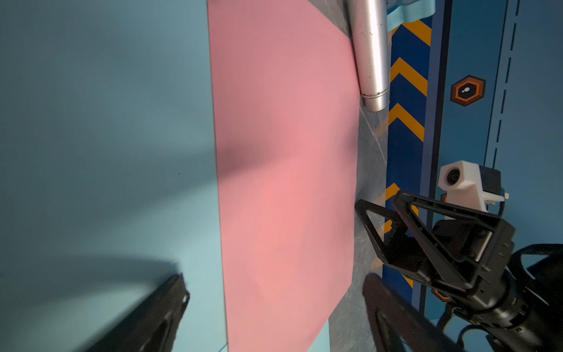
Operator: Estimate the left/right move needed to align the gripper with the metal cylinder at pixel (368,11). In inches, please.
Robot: 3 in right
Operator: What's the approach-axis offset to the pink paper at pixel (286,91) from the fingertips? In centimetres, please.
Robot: 9 cm
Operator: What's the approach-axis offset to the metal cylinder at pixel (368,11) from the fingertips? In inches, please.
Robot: 7 in
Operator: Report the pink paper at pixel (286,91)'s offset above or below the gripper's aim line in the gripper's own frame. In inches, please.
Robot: 3 in up
